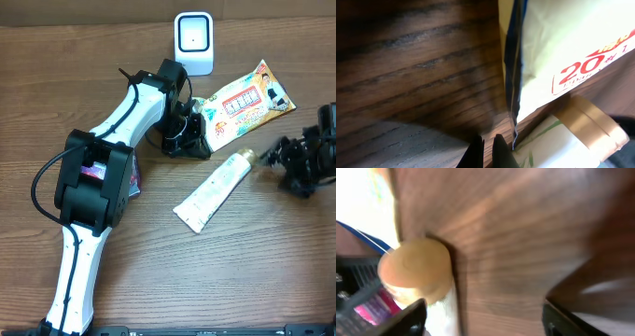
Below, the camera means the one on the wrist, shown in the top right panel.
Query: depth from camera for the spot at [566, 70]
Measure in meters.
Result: about 0.065 m
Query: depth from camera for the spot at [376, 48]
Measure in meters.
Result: about 0.041 m
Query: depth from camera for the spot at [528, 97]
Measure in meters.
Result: about 0.068 m
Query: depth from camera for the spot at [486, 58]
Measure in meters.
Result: about 0.064 m
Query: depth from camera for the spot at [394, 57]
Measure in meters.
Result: about 0.045 m
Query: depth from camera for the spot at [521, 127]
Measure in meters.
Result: about 0.133 m
